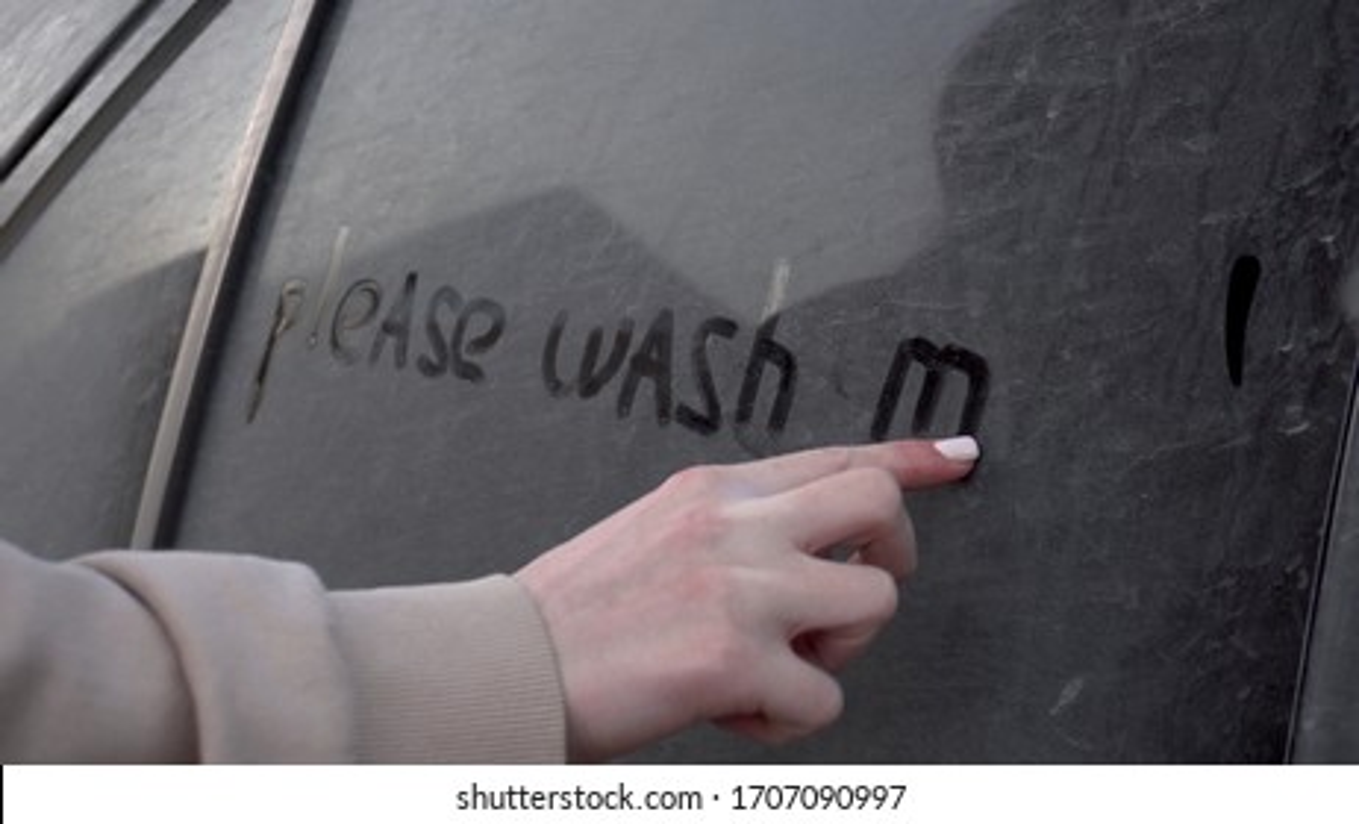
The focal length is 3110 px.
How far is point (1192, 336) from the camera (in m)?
0.950
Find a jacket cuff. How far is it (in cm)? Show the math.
Pixel: (451, 675)
Opposite edges: (336, 637), (563, 710)
Size in the image = √((563 − 336)² + (710 − 637)²) = 238 px
Physical size ≈ 7.0 cm
Distance = focal length × physical size / size in the image = 3110 × 7.0 / 238 = 91.5 cm
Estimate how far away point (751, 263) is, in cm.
104.3
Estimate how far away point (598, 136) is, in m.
1.115
